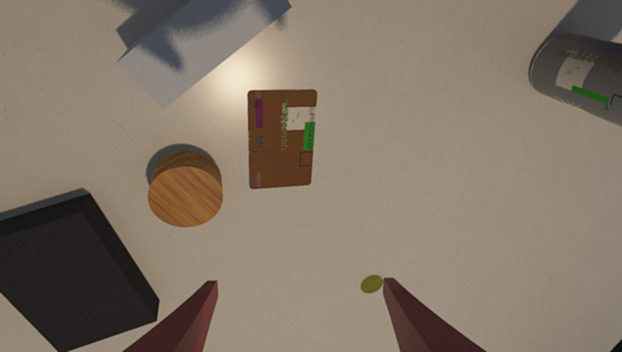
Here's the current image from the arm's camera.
Which of the coin at x=371, y=284 and the card at x=281, y=137 is at the greater distance from the camera?
Answer: The coin
Which is closer to where the photo was taken from, the block at x=194, y=43 or the box at x=72, y=275?
Answer: The block
closer to camera: the cylinder at x=185, y=189 or point x=292, y=216?
Answer: The cylinder at x=185, y=189
What's the depth of point x=367, y=340 in this frame?
Answer: 471 mm
The block at x=194, y=43 and the coin at x=371, y=284: distance?
Answer: 307 mm
How far into the scene is point x=438, y=210, counting from the camera?
Answer: 392 mm
Checking: how far is point x=292, y=216 from point x=271, y=0?
Answer: 190 mm
Determine whether point x=545, y=0 or point x=271, y=0 is closer to the camera.
Answer: Point x=271, y=0
